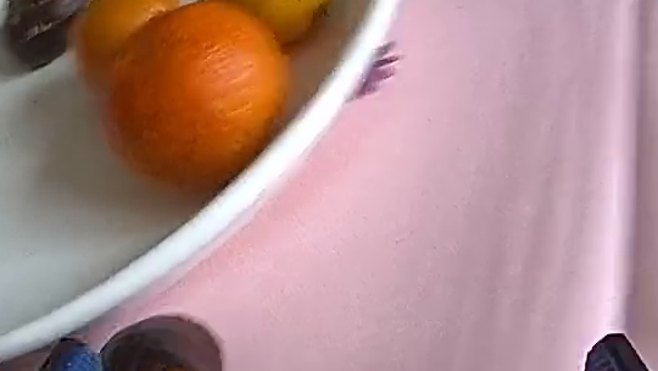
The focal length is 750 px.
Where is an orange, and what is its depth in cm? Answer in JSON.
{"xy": [198, 86], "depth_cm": 16.8}
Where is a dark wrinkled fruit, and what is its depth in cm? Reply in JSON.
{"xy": [163, 366], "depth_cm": 14.2}
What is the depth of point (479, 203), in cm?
17.7
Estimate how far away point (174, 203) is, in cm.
19.3
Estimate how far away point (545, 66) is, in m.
0.20
